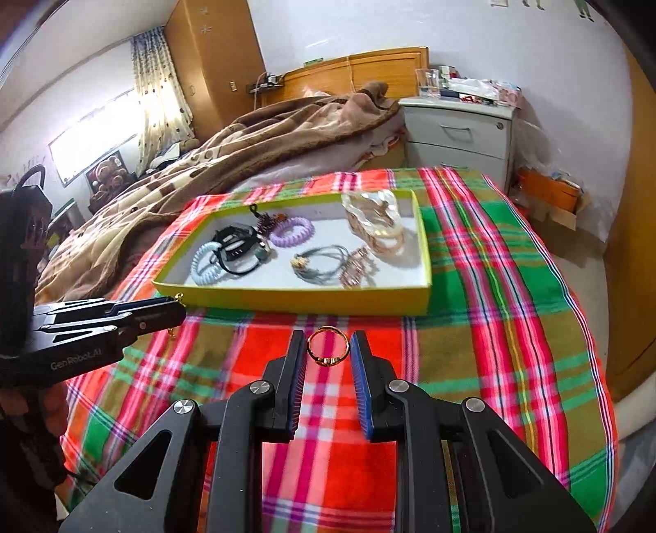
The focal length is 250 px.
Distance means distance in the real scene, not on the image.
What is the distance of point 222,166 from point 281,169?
16.1 centimetres

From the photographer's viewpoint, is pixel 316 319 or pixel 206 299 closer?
pixel 316 319

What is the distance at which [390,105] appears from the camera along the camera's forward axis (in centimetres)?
78.0

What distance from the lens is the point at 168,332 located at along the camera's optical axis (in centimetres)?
21.8

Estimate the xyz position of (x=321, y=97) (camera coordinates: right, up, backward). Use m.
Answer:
(-0.025, 0.974, -1.137)

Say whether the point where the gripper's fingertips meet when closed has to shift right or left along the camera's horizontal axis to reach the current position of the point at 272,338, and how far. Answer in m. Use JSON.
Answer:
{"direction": "left", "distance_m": 0.044}

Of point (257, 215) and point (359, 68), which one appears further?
point (359, 68)

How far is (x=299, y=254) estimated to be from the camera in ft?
0.819

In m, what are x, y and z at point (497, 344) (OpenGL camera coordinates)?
(0.124, -0.050, -0.147)

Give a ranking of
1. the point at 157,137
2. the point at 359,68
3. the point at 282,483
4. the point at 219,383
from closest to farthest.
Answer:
the point at 282,483, the point at 219,383, the point at 359,68, the point at 157,137

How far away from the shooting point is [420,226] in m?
0.213

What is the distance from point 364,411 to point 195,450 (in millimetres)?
55

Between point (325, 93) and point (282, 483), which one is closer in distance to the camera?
point (282, 483)

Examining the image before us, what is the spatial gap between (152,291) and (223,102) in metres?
1.973

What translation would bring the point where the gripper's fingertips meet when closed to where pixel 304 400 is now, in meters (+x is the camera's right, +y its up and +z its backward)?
(-0.015, -0.047, -0.024)

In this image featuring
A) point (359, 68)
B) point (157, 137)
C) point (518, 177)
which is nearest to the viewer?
point (518, 177)

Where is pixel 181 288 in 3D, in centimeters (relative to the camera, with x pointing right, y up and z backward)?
(-14.3, -1.2, -21.9)

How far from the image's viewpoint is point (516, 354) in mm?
137

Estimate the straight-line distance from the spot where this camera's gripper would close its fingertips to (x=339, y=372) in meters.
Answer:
0.046

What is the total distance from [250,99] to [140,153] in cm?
114.8

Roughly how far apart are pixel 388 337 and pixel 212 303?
0.535ft

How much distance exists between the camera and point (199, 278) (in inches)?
10.27

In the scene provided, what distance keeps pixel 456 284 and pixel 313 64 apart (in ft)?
5.674

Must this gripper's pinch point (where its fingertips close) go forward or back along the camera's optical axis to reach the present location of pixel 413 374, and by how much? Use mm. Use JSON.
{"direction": "forward", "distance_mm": 20}

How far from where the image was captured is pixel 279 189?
0.410m

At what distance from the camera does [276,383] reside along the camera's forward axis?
3.22 inches

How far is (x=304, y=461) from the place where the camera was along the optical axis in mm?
122
